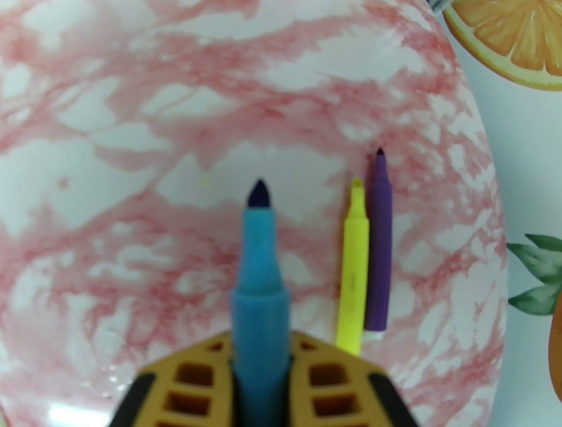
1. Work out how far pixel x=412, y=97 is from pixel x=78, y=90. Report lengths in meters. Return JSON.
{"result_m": 0.254}
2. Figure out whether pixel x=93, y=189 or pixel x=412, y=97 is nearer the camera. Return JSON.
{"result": "pixel x=93, y=189"}
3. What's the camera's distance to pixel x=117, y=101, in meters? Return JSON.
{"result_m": 0.151}
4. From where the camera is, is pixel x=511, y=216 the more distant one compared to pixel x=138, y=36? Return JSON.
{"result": true}
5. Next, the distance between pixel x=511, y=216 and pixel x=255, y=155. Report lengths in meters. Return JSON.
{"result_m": 0.334}
